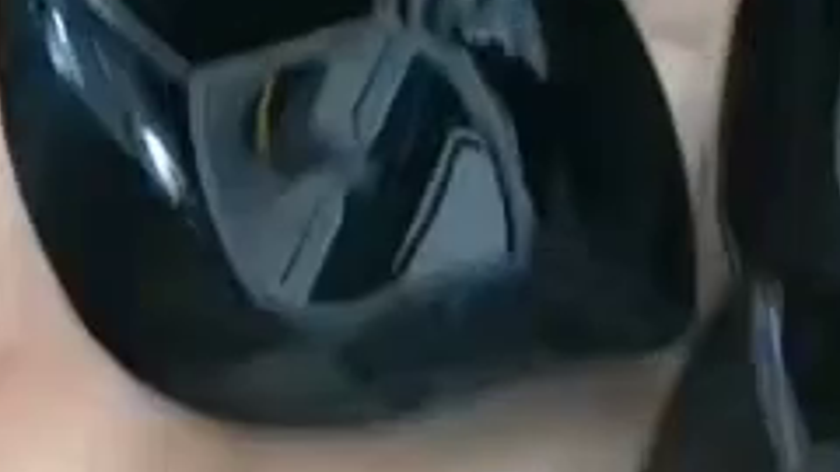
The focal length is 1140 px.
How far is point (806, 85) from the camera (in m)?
0.143
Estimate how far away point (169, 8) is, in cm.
14.9
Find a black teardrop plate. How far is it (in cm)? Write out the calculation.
Position in the image: (341, 141)
Endpoints: (19, 189), (648, 66)
Size in pixels = sqrt((648 - 19)^2 + (189 - 66)^2) = 641 px
Actual size ≈ 8.4 cm
Depth = focal length * actual size / size in pixels = 1140 * 8.4 / 641 = 14.9 cm
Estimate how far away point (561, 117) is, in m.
0.147
